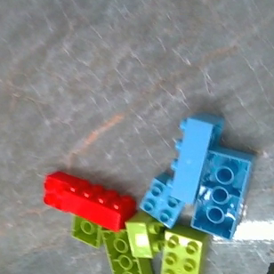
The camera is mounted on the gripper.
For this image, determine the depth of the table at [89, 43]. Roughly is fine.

~0.32 metres

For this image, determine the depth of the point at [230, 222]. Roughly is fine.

~0.26 metres

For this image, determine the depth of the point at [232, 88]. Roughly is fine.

~0.27 metres

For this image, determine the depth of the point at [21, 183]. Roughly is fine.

~0.39 metres

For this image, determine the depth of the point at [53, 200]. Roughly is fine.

~0.34 metres

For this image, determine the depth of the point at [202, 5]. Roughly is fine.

~0.27 metres

